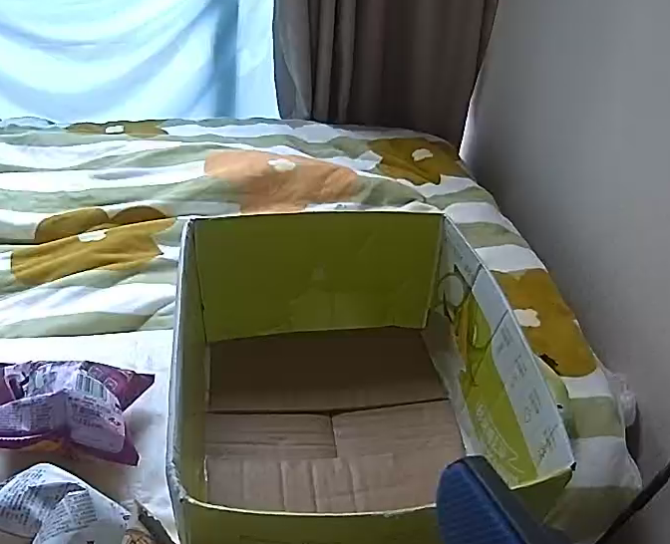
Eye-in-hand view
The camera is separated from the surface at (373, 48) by 149.2 centimetres.
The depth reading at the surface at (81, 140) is 116.9 centimetres.
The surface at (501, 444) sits 42.6 centimetres from the camera.
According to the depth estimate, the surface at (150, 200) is 100.3 centimetres from the camera.
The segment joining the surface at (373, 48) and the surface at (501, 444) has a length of 126.5 centimetres.
